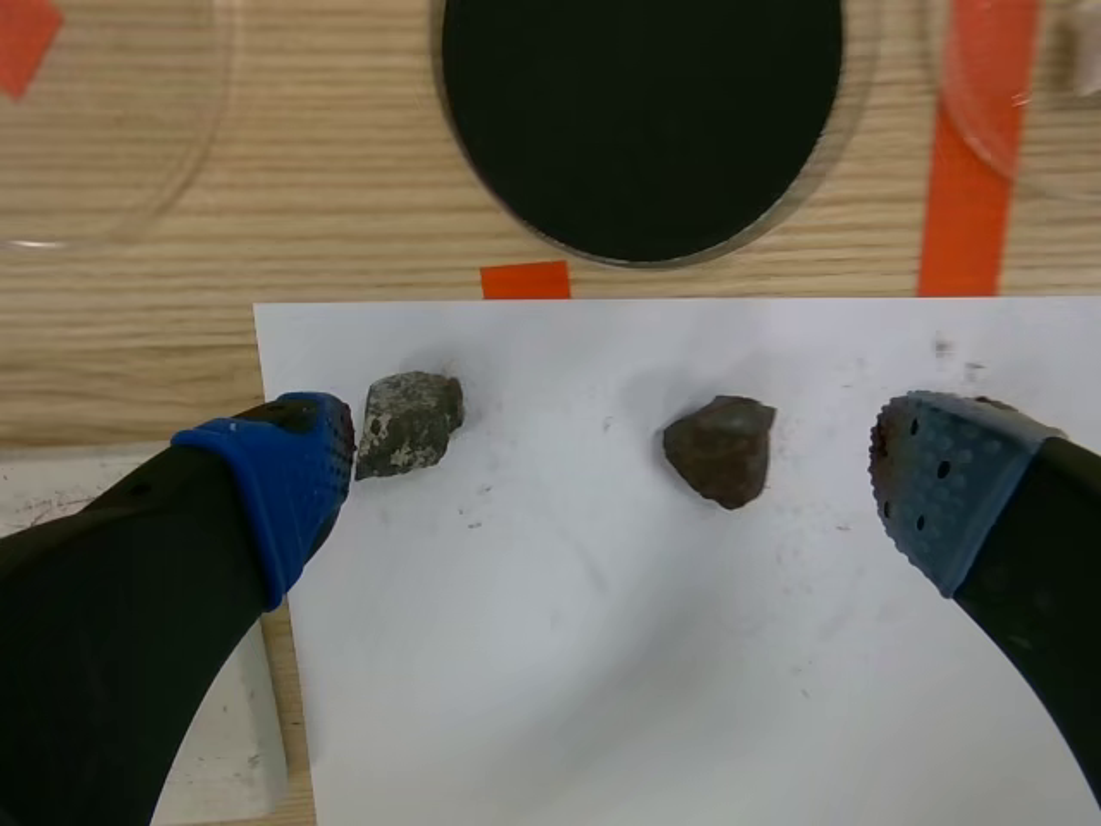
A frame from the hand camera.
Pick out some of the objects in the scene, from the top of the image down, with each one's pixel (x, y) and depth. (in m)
- orange tape strip: [990, 50]; 0.145 m
- clear round dish: [1002, 71]; 0.147 m
- clear round dish: [123, 105]; 0.143 m
- black round disc: [640, 131]; 0.145 m
- clear round dish: [812, 179]; 0.152 m
- orange tape strip: [547, 279]; 0.156 m
- gray rock: [410, 419]; 0.142 m
- gray rock: [721, 449]; 0.149 m
- white paper sheet: [537, 625]; 0.179 m

